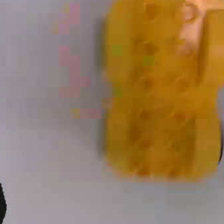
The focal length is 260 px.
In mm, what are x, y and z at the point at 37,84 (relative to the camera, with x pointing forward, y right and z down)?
(147, -42, -16)

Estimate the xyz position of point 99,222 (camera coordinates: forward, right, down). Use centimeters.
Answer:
(18.0, -0.8, 7.5)

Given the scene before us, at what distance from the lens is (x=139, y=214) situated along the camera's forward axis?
174mm

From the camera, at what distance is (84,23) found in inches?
5.18

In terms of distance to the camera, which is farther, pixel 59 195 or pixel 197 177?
pixel 59 195

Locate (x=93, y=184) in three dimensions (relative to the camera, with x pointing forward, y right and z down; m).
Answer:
(0.169, -0.012, 0.047)

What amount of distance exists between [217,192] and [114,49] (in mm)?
113

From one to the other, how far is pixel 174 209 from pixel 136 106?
0.088 metres

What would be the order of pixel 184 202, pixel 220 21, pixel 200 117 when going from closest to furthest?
pixel 220 21
pixel 200 117
pixel 184 202

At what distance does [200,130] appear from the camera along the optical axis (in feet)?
0.386

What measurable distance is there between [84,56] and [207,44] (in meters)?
0.065

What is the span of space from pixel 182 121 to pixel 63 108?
0.226ft

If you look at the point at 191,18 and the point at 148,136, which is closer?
the point at 191,18

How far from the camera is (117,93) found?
121mm

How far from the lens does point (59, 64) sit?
0.142m

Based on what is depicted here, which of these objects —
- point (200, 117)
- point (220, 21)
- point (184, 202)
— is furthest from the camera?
point (184, 202)

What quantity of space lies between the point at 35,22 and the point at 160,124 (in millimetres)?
83

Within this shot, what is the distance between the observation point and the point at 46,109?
153 millimetres

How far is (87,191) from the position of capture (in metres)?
0.172

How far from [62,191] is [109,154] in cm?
6.4

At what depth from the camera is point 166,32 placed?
105 millimetres

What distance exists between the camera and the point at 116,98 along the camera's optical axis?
0.122 meters

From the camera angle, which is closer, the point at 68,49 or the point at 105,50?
the point at 105,50
